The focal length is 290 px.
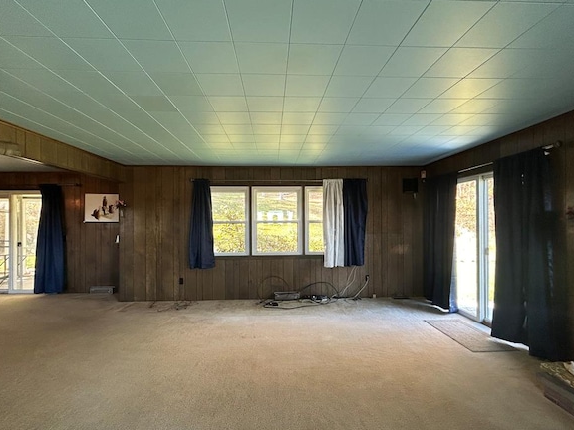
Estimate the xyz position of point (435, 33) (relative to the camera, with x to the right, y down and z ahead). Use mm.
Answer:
(833, -1017, 1673)

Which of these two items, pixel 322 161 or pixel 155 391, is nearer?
pixel 155 391

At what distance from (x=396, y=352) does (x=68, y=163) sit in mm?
4712

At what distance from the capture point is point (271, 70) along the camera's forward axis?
2022 mm

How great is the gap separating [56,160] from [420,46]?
417 cm

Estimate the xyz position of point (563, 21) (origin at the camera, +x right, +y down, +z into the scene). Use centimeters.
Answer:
(143, -100, 155)

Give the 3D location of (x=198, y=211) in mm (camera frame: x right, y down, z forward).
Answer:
(-1605, -57, 5241)

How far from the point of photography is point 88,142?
12.4 feet

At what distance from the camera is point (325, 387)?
2.43 m

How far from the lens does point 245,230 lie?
5441mm

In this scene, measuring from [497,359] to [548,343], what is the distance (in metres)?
0.49

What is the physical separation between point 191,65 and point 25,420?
2762 millimetres

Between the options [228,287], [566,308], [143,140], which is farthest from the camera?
[228,287]

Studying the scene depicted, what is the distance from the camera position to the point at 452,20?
1.57m

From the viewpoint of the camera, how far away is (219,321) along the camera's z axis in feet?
13.5

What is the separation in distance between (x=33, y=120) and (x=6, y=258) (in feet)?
15.0

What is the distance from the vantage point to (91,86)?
221cm

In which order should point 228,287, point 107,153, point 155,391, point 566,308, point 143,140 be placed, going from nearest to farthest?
point 155,391 < point 566,308 < point 143,140 < point 107,153 < point 228,287

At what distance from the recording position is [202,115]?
9.38ft

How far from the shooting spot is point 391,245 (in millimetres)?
5546

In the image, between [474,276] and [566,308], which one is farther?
[474,276]

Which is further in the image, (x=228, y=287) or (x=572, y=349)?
(x=228, y=287)

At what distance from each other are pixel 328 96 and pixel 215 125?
1.31m
